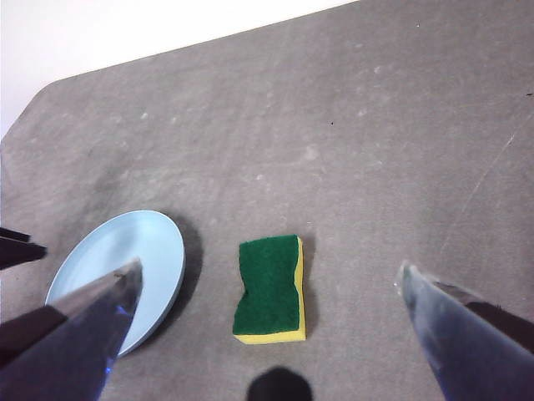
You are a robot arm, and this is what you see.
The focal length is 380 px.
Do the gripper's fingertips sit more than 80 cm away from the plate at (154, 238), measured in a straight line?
Nope
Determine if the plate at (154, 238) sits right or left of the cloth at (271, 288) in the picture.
Left
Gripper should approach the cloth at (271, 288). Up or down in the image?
Down
